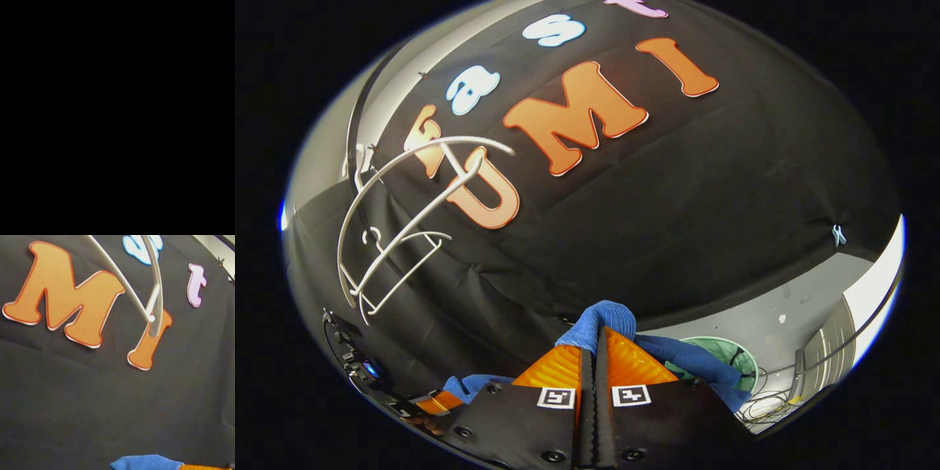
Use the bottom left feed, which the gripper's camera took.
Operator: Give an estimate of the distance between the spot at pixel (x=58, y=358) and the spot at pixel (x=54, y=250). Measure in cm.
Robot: approx. 39.7 cm
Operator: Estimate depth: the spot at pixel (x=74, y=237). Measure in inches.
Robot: approx. 27.9 in
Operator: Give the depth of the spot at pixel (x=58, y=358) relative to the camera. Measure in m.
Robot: approx. 0.751 m
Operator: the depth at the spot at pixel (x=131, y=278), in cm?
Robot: approx. 86.7 cm
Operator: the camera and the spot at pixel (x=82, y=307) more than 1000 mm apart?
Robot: no
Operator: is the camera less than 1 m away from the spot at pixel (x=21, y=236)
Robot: yes
